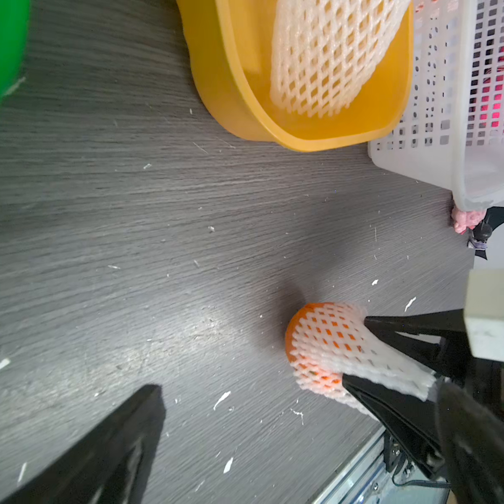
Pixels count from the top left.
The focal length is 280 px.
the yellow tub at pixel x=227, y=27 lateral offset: left by 2.6 centimeters
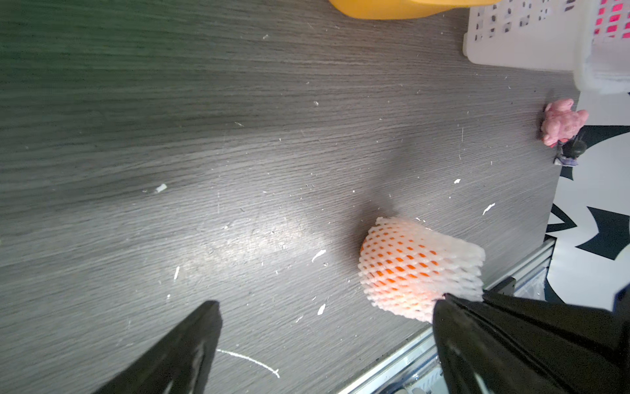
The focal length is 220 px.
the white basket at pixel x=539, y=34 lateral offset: right by 17.0 centimeters
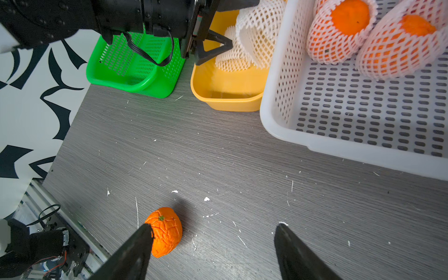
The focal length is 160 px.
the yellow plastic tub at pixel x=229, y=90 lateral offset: right by 2.7 centimeters
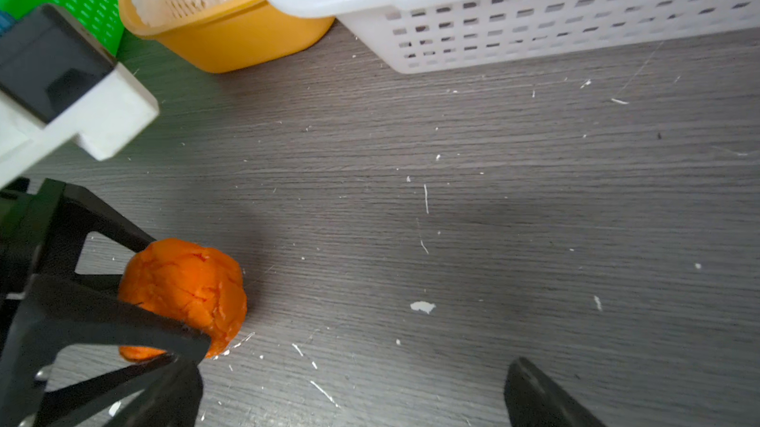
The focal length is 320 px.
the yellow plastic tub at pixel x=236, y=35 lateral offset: left by 8.3 centimeters
